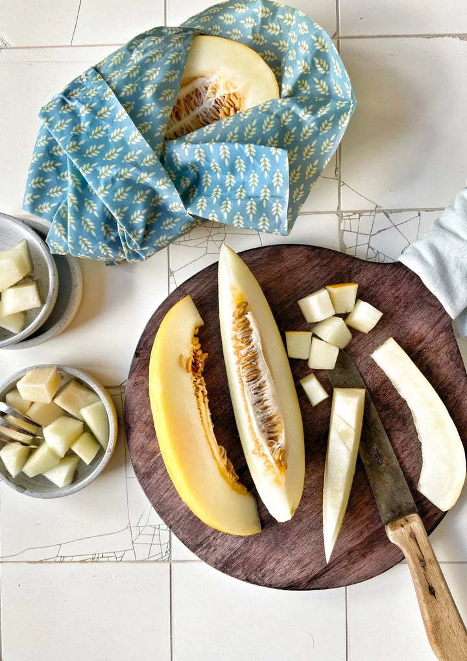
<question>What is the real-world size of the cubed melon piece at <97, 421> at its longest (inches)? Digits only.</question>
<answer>1.5</answer>
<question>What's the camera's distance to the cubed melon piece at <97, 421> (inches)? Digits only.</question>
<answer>23.8</answer>
